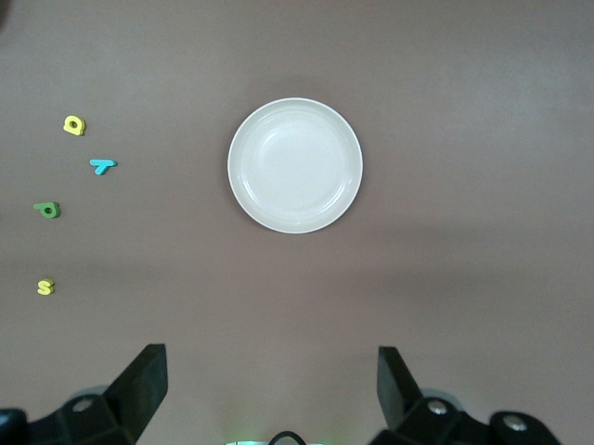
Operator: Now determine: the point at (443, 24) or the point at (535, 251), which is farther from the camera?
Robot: point at (535, 251)
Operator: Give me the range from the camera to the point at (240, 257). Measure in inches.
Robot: 23
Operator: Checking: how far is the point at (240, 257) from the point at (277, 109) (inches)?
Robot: 9
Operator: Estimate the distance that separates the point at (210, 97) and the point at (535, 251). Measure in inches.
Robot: 23
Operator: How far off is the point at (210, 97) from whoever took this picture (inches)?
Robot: 21
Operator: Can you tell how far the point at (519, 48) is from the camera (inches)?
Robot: 20
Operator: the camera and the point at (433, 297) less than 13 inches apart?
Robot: no
